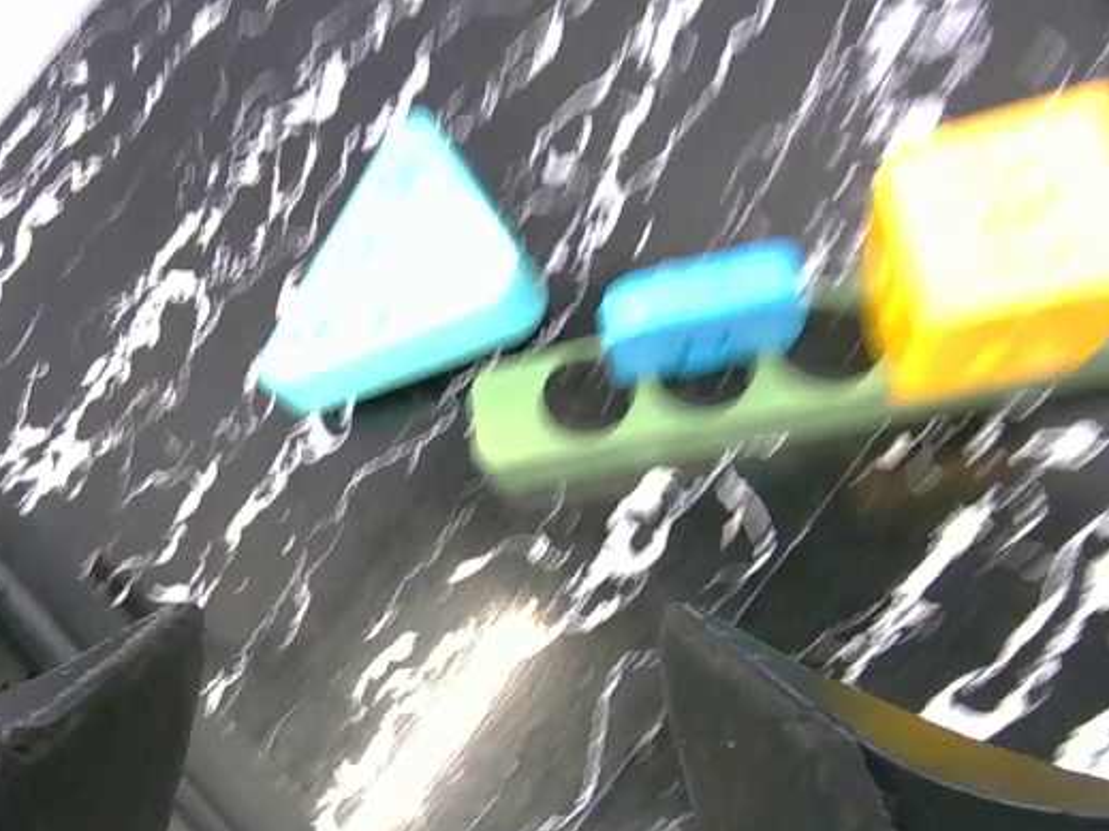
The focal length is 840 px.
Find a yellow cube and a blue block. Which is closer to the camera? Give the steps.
Yellow cube: at (996, 242), depth: about 23.3 cm
Blue block: at (704, 306), depth: about 26.3 cm
Comparison: 23.3 < 26.3
Answer: yellow cube
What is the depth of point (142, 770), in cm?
12.1
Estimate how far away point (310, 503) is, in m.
0.397
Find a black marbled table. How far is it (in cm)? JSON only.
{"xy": [174, 402], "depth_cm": 44.7}
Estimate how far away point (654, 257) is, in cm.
37.2
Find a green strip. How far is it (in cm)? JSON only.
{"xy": [601, 443], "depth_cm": 32.5}
